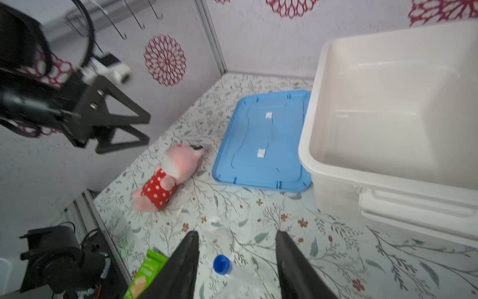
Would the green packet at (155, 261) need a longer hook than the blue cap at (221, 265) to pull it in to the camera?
yes
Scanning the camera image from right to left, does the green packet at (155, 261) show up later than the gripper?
yes
